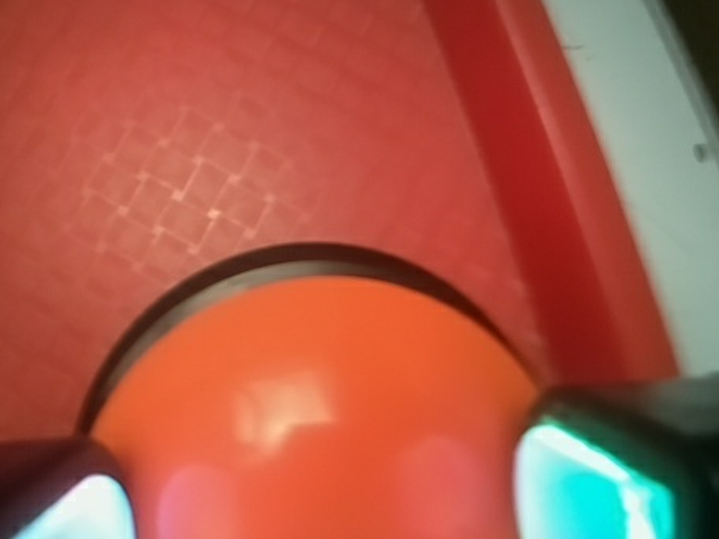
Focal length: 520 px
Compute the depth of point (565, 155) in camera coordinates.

The photo places point (565, 155) at a depth of 9.7 centimetres.

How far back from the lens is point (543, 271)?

Measured from the camera, point (543, 271) is 10.5 centimetres away.

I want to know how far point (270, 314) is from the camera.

Point (270, 314) has a depth from the camera of 7.2 centimetres.

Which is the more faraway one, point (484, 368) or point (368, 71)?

Depth comparison of point (484, 368) and point (368, 71): the farther is point (368, 71).

